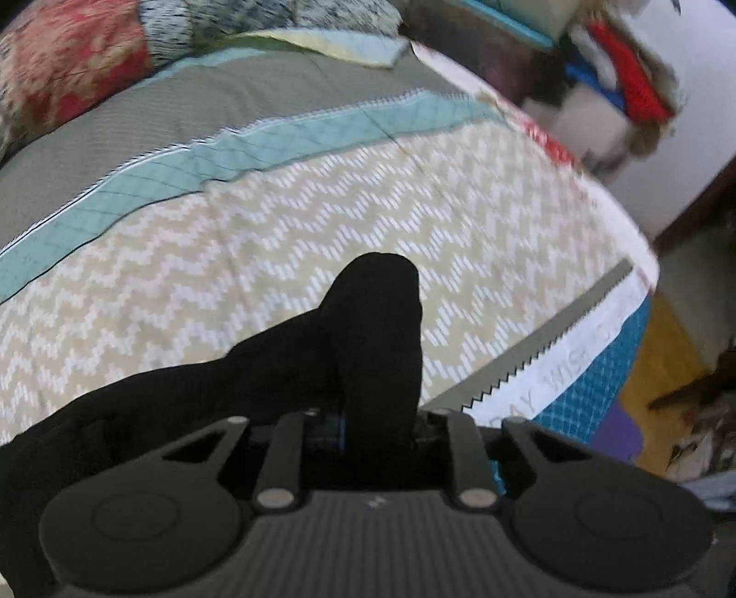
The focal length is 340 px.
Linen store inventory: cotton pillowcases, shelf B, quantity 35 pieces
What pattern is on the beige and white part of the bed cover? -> Zigzag chevrons
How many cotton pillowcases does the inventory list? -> 35 pieces
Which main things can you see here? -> A bedspread, black cloth, patterned fabric at the top left, a gripper and some clutter at the right
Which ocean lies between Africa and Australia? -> The Indian Ocean
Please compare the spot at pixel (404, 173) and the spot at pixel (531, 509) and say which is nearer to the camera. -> the spot at pixel (531, 509)
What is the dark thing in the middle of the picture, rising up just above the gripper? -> It is a piece of black fabric bunched up into a peak.
